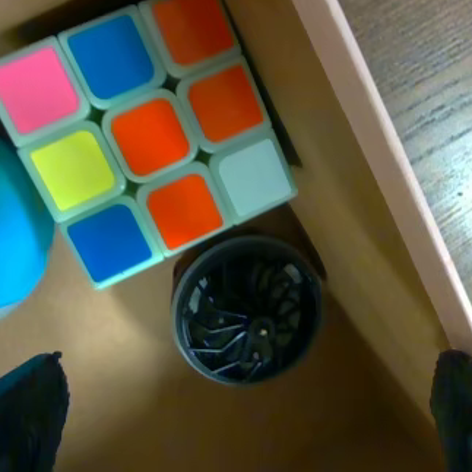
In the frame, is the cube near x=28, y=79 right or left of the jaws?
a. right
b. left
b
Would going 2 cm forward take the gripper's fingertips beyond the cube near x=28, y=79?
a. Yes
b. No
b
